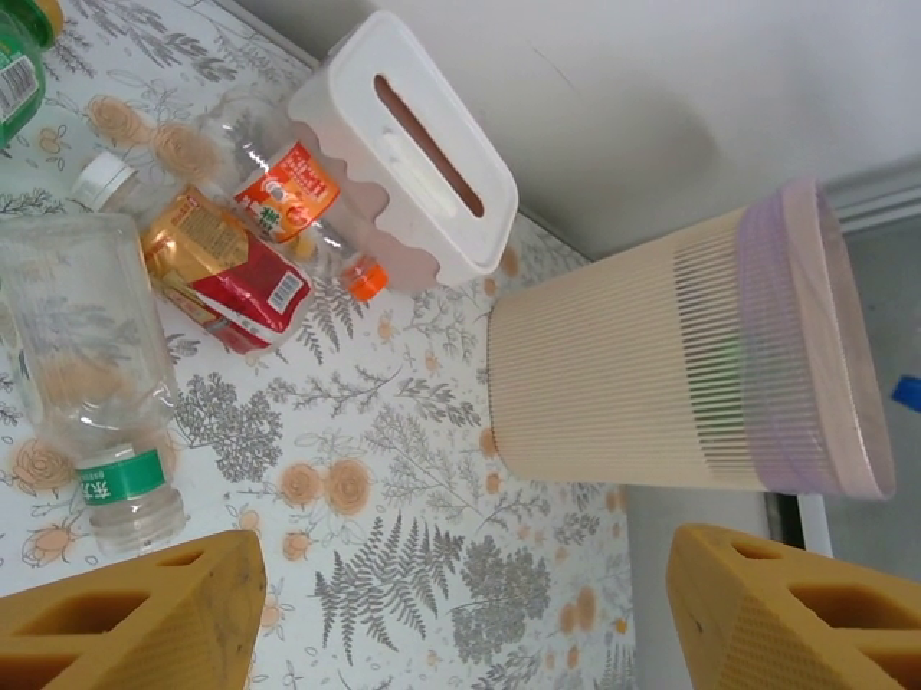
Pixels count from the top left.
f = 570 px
[request] Relative to the hand, does the orange-capped bottle at (x=295, y=194) fall on the left or right?
[reply] Left
[request] Relative to the hand, does the green label at (x=123, y=479) fall on the left or right?
[reply] Left
[request] Relative to the hand, does the red label at (x=230, y=273) fall on the left or right?
[reply] Left
[request] Distance from the jaw tips to the orange-capped bottle at (x=295, y=194) along the approach axis in cm?
[reply] About 29.3cm
[request] Estimate the camera's range to the green label at (x=123, y=479). (Unit: cm)
[reply] About 26.5cm
[request] What is the depth value of the red label at (x=230, y=273) in cm?
[reply] About 31.0cm
